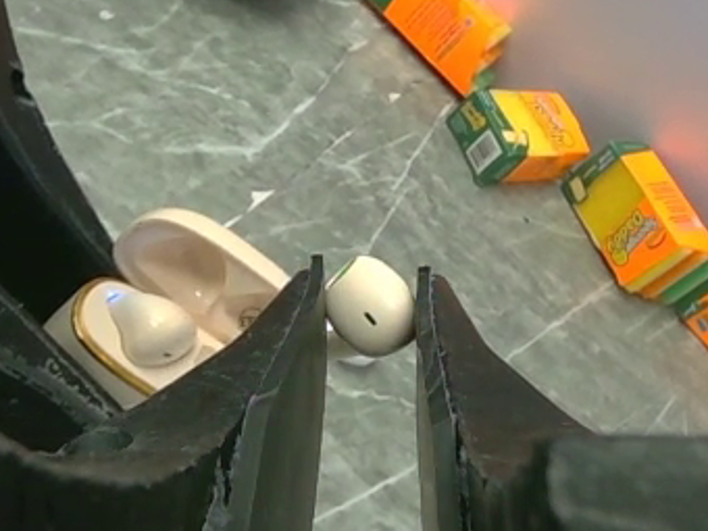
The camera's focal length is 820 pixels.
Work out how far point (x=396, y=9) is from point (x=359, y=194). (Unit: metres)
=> around 0.218m
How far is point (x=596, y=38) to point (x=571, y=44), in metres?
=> around 0.026m
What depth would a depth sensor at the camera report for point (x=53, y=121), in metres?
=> around 0.530m
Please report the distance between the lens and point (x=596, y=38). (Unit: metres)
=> around 0.745m
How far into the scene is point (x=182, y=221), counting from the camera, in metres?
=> around 0.178m
